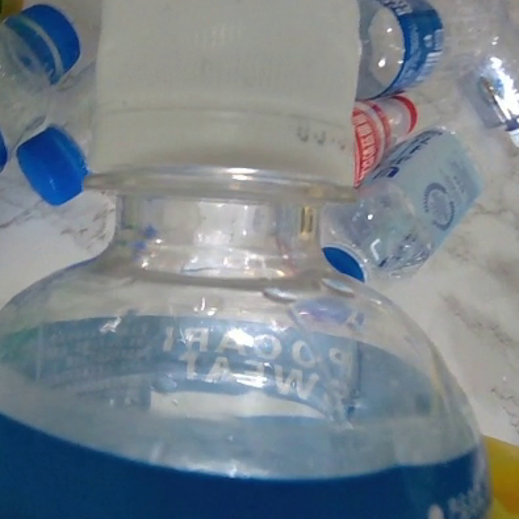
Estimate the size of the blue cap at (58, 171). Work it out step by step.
Actual size ≈ 2.9 cm
Edge pixels: (35, 135), (74, 196)
Apparent size = √((74 - 35)² + (196 - 135)²) = 72 px
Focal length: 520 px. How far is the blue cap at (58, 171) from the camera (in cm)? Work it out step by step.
Depth = focal length × actual size / apparent size = 520 × 2.9 / 72 = 20.9 cm
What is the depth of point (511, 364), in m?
0.395
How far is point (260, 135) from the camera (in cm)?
7.5
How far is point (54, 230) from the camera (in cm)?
23.8
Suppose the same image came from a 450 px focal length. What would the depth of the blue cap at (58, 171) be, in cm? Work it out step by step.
Depth = focal length × actual size / apparent size = 450 × 2.9 / 72 = 18.1 cm
